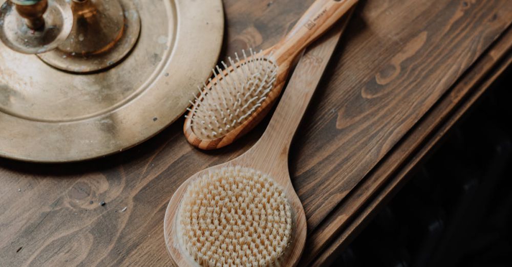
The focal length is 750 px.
Prompt: Estimate depth: the natural bristle tuft at <234, 219>.
Response: 52.6 cm

Prompt: Estimate depth: pixel <180, 152>.
Response: 58.5 cm

Prompt: Estimate depth: pixel <474, 16>.
Response: 65.4 cm

Prompt: Estimate depth: pixel <440, 82>.
Response: 62.3 cm

